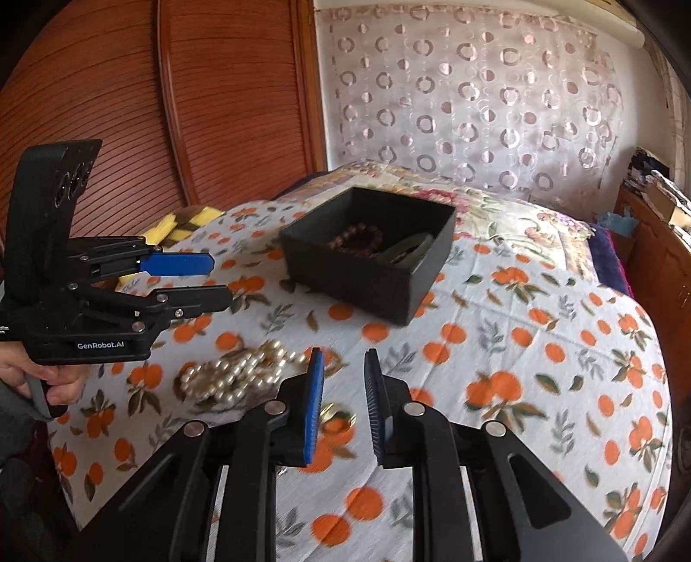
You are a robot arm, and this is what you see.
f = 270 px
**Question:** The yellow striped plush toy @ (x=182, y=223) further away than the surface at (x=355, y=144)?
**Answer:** no

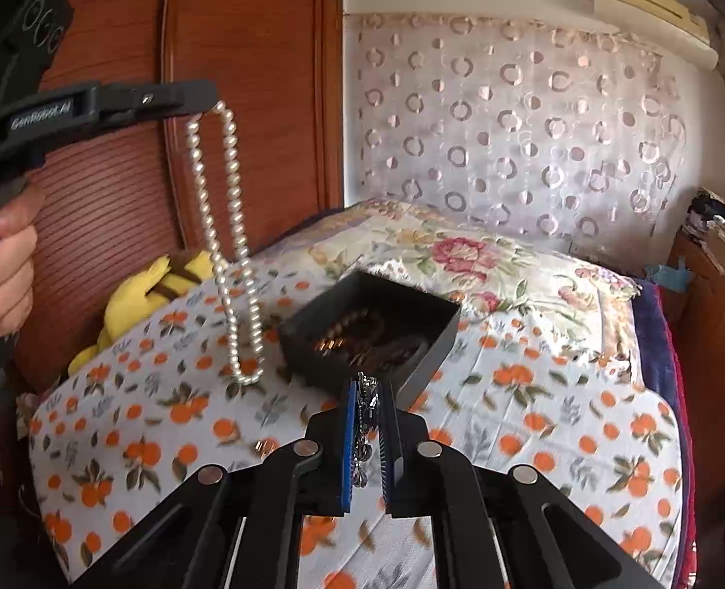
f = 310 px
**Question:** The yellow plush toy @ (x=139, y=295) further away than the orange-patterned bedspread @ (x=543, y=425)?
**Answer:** yes

